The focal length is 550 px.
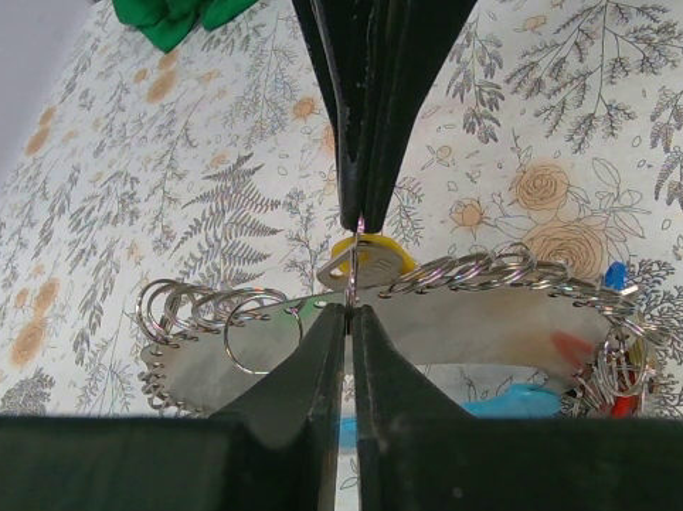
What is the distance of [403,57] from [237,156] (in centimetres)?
31.6

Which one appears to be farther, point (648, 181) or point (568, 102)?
point (568, 102)

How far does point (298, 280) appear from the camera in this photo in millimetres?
326

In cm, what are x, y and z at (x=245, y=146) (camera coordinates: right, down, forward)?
(-7.2, -8.2, 41.7)

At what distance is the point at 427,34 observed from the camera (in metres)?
0.112

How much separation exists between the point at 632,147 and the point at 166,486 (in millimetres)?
273

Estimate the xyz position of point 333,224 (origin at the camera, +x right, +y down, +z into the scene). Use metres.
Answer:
(-0.004, -0.019, 0.333)

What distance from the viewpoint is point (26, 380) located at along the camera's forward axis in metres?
0.425

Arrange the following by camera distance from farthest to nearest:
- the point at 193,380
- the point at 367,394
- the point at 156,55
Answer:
the point at 156,55, the point at 193,380, the point at 367,394

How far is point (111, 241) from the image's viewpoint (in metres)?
0.453

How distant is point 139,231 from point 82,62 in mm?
359

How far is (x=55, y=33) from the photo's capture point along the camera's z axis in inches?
29.50

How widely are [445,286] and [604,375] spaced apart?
2.71 inches

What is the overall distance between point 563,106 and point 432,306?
17.9 centimetres

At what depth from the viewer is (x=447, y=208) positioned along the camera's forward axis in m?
0.294

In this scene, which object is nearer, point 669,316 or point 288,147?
point 669,316

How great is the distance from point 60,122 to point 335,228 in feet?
1.486

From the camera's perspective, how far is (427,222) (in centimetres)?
29.6

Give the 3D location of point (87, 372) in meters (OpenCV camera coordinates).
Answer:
(-0.177, 0.082, 0.390)

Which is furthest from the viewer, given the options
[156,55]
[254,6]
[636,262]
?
[156,55]

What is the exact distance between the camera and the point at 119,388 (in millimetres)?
364

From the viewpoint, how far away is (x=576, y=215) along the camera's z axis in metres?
0.253

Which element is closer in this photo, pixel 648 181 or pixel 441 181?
pixel 648 181
